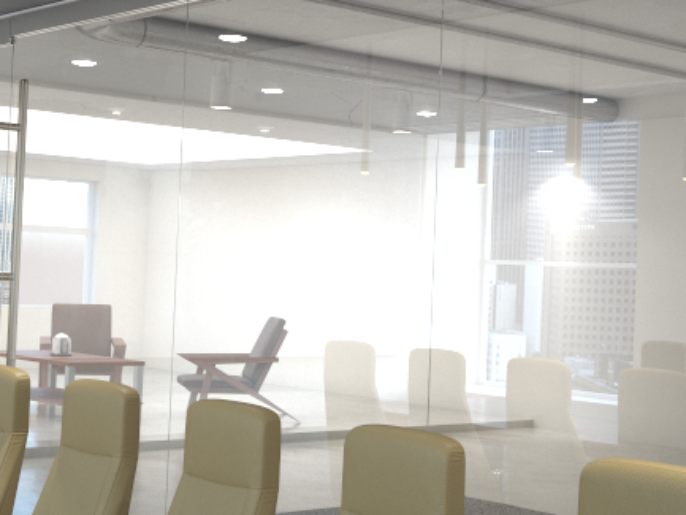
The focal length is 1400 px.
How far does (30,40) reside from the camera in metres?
9.18

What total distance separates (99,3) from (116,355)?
215cm

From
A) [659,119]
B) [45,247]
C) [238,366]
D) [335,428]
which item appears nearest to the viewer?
[659,119]

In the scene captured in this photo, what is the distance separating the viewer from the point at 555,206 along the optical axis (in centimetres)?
586

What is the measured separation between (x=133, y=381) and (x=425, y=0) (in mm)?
2979

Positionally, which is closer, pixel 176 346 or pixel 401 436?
pixel 401 436

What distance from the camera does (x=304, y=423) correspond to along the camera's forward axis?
6.98 metres

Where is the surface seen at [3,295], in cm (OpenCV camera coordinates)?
(-226, 25, 930)

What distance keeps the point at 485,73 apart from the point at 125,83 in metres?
2.88

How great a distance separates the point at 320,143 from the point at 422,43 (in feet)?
2.65

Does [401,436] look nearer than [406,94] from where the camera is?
Yes

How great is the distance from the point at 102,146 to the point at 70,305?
1.01m

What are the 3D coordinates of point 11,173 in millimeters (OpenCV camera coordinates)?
(-2209, -560, 9295)

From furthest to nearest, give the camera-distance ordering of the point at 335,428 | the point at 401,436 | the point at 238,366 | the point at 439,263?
the point at 238,366 > the point at 335,428 > the point at 439,263 > the point at 401,436

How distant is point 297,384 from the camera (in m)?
7.04

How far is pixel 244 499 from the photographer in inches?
176

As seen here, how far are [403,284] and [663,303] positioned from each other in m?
1.42

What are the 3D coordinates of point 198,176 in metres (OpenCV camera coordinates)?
(-0.80, -0.45, 7.72)

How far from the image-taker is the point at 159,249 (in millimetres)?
7978

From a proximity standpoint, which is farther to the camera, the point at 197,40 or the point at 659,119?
the point at 197,40

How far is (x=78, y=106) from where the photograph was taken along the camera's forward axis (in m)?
8.70

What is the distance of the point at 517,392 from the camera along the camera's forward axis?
5.98 metres

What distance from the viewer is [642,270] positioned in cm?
553
